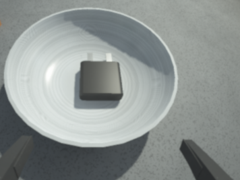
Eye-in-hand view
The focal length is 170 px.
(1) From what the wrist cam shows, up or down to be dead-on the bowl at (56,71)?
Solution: Head up to aim at the bowl at (56,71).
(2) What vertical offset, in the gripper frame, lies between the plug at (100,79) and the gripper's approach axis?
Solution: 0.021 m up in the tool frame.
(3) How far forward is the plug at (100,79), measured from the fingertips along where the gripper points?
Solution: Still 0.080 m.
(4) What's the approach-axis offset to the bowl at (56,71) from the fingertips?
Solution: About 0.102 m, forward only.
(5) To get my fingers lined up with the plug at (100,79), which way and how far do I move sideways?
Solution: 0.005 m to the left, roughly.
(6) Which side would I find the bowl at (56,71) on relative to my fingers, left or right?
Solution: Should be left.
